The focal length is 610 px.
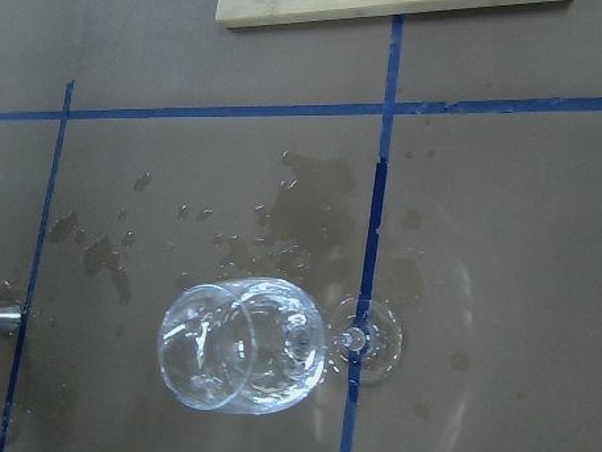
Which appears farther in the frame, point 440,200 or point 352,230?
point 352,230

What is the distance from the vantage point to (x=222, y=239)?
0.568 meters

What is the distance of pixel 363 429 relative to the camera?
0.473 m

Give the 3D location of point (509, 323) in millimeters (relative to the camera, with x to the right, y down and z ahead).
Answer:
(149, 70, 429)

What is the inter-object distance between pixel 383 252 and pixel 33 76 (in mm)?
510

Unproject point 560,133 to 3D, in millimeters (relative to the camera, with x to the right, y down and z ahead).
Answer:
(189, -67, 430)

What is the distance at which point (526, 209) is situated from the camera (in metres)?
0.434

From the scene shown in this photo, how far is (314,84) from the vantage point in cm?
54.4

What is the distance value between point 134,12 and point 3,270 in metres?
0.328

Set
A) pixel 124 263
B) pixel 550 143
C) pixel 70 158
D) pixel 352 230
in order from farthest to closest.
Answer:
pixel 70 158 > pixel 124 263 > pixel 352 230 > pixel 550 143

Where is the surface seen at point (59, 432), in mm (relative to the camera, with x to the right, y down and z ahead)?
(-242, 208, 634)

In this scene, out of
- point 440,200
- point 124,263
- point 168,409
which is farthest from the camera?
point 124,263

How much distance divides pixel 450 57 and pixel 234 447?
37.4 centimetres

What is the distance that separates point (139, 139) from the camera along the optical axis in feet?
2.110

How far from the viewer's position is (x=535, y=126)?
1.441ft

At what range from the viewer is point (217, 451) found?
536 mm

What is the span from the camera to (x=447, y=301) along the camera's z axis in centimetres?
45.4

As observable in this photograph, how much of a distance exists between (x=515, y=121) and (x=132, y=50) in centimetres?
42.6

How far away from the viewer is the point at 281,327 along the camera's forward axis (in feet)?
1.123

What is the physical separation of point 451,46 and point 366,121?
92 millimetres

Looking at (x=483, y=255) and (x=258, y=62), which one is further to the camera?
(x=258, y=62)

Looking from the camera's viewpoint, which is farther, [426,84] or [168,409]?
[168,409]

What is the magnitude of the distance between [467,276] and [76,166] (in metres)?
0.451
